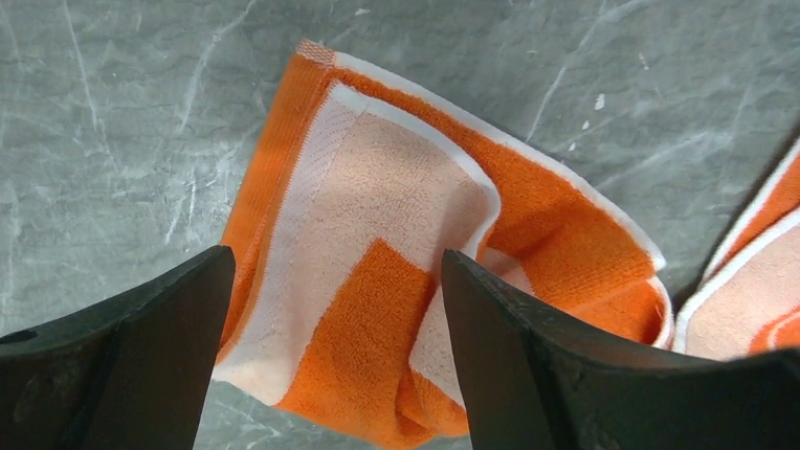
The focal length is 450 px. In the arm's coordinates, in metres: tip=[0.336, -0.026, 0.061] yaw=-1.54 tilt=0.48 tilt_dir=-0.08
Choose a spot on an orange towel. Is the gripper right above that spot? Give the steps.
Orange towel: pixel (387, 180)
Spot straight below the gripper: (334, 196)
Gap right in the picture ≈ 0.022 m
Gap up in the picture ≈ 0.007 m
Picture right, in the arm's axes = (cos(yaw), sin(yaw)) = (cos(-1.54), sin(-1.54)) = (0.031, -1.000)
Picture up, in the arm's axes = (-sin(yaw), cos(yaw)) = (1.000, 0.031)
Move = gap right × picture right + gap up × picture up = 0.022 × (0.031, -1.000) + 0.007 × (1.000, 0.031) = (0.008, -0.022) m
New position = tip + move = (0.336, -0.026) + (0.008, -0.022) = (0.344, -0.048) m
Distance to move = √(0.008² + (-0.022)²) = 0.023 m
Lined up (within 0.02 m)? 0.023 ≥ 0.02, so no
